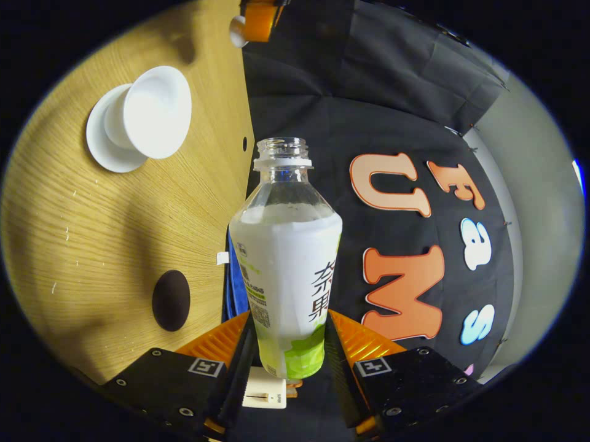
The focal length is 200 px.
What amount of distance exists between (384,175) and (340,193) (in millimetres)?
187

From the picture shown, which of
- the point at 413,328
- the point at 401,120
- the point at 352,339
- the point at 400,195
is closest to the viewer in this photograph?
the point at 352,339

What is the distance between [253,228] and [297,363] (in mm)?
117

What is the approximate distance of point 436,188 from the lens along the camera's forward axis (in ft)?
1.963

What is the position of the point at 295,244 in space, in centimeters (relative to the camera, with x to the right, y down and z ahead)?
(0.0, 1.0, 7.8)

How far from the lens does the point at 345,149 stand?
2.086 feet

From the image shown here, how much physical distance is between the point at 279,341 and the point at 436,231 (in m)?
0.649

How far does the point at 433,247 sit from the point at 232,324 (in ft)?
2.069

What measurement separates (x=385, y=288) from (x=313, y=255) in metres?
0.492

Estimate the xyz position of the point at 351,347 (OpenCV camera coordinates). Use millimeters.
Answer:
(32, 77, 82)

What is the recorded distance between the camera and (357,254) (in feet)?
1.677

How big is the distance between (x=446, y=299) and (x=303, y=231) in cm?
66.9

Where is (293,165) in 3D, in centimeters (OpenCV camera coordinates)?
(-0.1, -3.1, 9.2)

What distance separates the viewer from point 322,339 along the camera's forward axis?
0.369 ft

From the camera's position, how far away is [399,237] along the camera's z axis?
0.522 metres

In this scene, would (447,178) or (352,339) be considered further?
(447,178)

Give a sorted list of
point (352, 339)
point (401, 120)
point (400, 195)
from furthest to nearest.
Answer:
point (401, 120) → point (400, 195) → point (352, 339)

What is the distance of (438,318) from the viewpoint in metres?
0.416

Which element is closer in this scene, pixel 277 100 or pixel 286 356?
pixel 286 356

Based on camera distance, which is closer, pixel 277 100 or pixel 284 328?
pixel 284 328

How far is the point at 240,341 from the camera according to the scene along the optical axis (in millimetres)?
90

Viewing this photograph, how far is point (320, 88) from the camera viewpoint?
645 millimetres

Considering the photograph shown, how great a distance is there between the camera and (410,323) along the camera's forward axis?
0.419m
